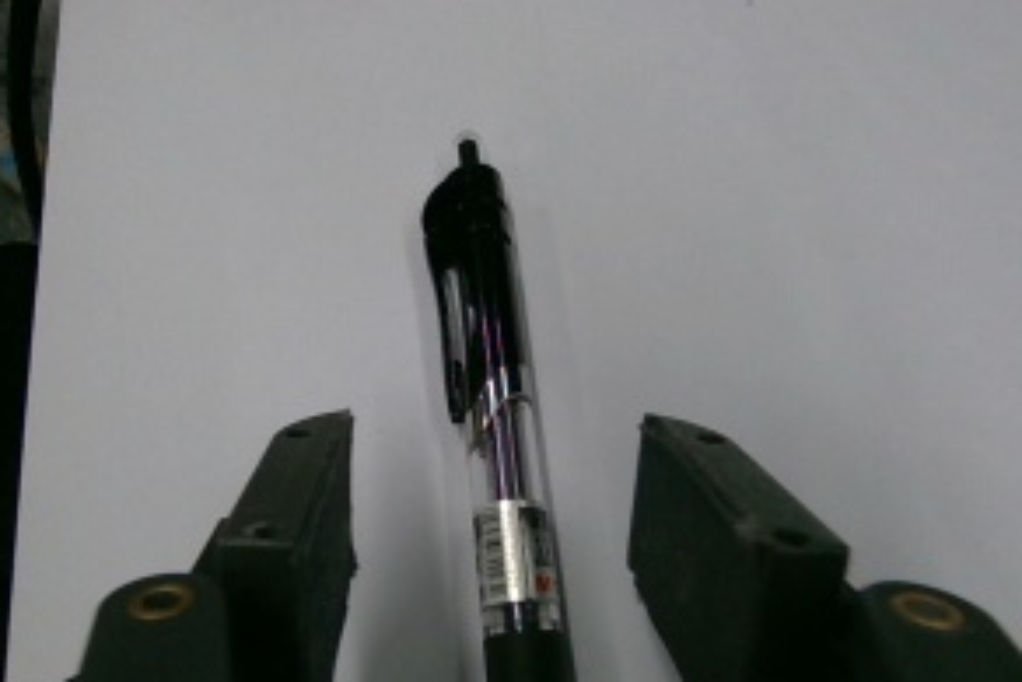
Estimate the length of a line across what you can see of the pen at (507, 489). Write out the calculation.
True size: about 1.1 cm
Edge pixels: (473, 494), (542, 485)
Apparent size = sqrt((542 - 473)^2 + (494 - 485)^2) = 70 px
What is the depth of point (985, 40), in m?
0.158
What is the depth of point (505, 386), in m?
0.127
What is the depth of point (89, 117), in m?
0.173
